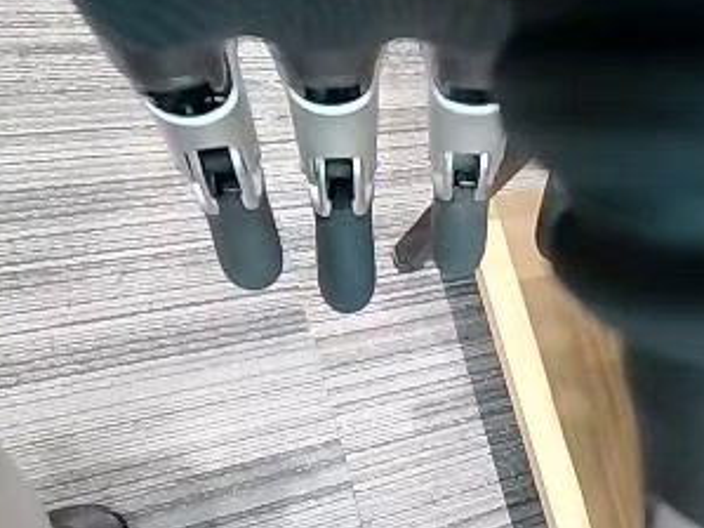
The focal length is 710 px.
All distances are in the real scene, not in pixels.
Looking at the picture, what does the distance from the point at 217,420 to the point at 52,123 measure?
26.8cm

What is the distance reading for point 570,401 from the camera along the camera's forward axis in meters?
0.54

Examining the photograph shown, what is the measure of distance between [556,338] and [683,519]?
515 millimetres

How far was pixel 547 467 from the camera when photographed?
530 millimetres

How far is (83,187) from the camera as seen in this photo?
59.2cm

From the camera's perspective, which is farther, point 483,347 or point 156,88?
point 483,347

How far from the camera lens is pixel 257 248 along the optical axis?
0.16 metres

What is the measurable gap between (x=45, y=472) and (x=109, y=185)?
9.16 inches

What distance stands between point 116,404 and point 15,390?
7.0 cm

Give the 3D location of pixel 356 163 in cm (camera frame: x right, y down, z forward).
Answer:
(0.1, -2.0, 15.9)

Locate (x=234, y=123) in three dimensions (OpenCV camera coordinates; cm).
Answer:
(-2.1, -2.4, 13.4)

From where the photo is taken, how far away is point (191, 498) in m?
0.54

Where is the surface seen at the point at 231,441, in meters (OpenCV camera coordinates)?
(-0.097, 0.144, 0.562)

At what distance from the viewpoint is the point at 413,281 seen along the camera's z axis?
26.31 inches

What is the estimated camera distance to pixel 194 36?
0.275 feet

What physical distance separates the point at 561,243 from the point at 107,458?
526 millimetres

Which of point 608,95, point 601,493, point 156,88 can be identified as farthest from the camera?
point 601,493

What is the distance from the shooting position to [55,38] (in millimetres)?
626

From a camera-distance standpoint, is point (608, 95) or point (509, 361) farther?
point (509, 361)

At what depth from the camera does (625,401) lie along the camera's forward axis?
1.816 ft

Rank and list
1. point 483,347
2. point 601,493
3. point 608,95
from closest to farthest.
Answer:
point 608,95, point 601,493, point 483,347

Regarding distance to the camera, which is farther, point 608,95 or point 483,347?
point 483,347

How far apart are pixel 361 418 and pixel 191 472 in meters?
0.15
